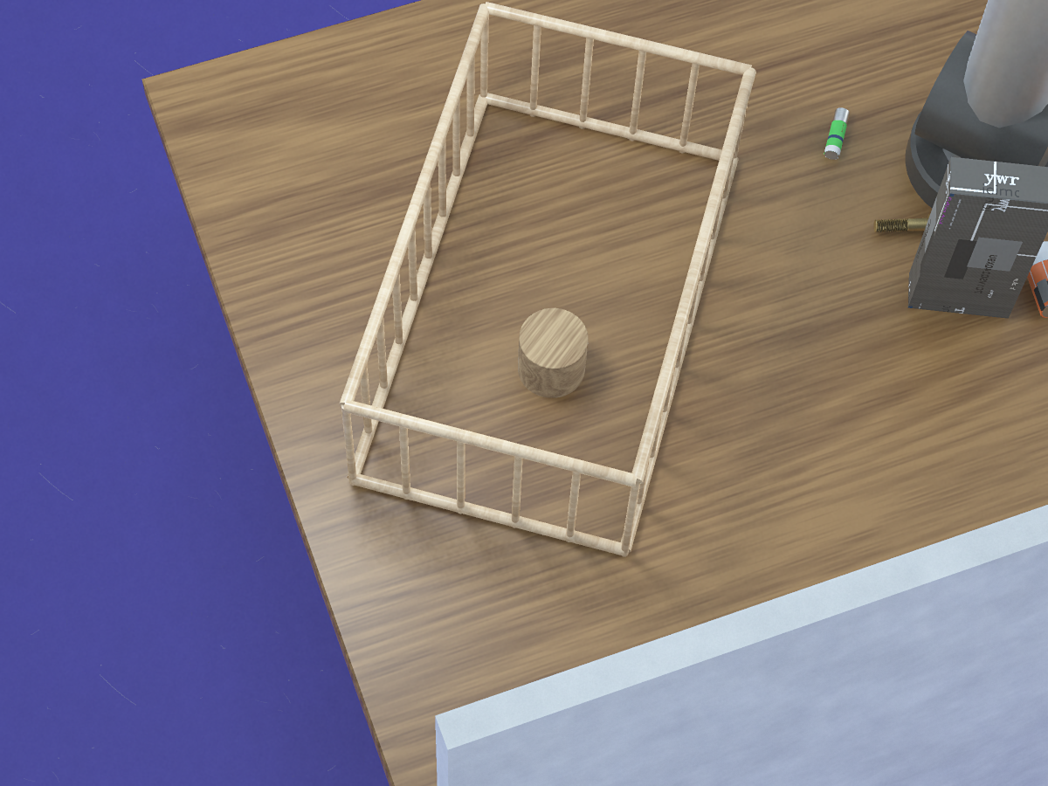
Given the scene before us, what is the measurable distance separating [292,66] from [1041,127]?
2.274ft

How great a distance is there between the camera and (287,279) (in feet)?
6.500

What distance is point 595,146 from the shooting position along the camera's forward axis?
6.741ft

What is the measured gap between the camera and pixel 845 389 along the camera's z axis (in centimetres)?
194.5

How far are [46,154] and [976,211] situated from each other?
1.437 metres

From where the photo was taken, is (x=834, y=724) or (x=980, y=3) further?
(x=980, y=3)

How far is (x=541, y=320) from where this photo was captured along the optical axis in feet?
6.249

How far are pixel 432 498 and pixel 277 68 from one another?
474 millimetres

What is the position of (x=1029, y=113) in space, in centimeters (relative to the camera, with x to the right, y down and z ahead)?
(43.6, -24.1, 190.7)

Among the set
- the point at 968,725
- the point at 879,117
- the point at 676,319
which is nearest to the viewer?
the point at 968,725

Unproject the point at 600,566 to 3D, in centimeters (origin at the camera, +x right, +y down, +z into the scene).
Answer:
(6.4, 14.6, 186.2)

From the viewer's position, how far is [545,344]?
74.57 inches

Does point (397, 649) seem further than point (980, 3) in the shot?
No

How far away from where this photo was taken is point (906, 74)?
2101 millimetres

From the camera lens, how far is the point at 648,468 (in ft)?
6.207

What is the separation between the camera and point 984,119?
1.926 metres

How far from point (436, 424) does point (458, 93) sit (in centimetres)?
31.8
